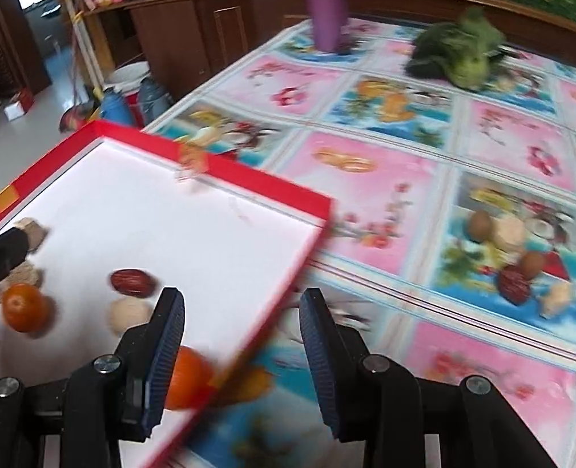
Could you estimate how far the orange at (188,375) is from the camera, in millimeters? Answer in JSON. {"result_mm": 149}
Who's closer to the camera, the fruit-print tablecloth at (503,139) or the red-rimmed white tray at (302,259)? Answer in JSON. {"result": "red-rimmed white tray"}
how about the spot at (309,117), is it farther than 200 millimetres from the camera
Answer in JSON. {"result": true}
